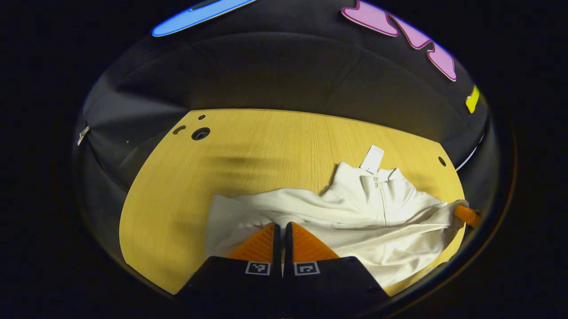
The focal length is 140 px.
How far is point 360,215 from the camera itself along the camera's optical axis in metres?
0.19

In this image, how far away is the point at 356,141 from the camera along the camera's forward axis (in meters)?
0.33

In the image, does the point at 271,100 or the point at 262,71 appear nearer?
the point at 262,71

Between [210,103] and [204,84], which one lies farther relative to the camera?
[210,103]

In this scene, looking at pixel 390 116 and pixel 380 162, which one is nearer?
pixel 380 162

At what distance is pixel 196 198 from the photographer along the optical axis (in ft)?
0.70

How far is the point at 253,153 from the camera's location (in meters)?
0.29

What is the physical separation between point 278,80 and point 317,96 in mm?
114

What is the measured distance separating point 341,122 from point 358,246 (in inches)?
14.27

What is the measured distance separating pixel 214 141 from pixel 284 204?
0.24m

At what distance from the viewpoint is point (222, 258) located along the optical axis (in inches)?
2.49

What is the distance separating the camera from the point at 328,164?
0.28 metres

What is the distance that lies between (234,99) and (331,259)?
446 mm

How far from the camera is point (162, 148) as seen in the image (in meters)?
0.29

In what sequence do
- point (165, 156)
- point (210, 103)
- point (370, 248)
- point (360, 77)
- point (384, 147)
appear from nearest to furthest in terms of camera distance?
1. point (370, 248)
2. point (360, 77)
3. point (165, 156)
4. point (384, 147)
5. point (210, 103)

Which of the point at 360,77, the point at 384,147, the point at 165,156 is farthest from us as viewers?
the point at 384,147

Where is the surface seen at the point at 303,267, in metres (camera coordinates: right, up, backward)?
(0.012, -0.070, -0.061)

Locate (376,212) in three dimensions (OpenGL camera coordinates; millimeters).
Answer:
(159, -98, -191)

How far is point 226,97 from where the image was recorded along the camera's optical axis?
0.35 metres

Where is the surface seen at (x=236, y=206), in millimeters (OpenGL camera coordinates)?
(-68, -72, -189)

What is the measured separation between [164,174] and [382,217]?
0.45m

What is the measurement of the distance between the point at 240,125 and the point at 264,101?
105mm

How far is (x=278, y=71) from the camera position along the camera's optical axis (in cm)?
26.7
